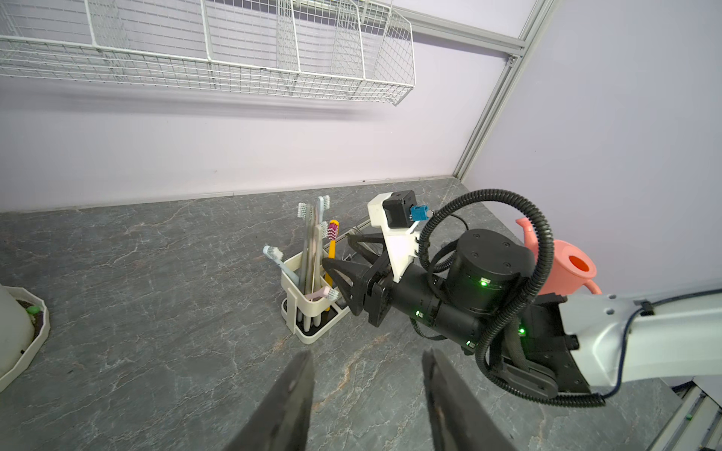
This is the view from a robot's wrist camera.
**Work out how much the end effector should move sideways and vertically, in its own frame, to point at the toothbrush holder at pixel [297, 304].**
left by 9.3 centimeters; down by 16.8 centimeters

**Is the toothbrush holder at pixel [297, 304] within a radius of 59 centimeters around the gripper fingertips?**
yep

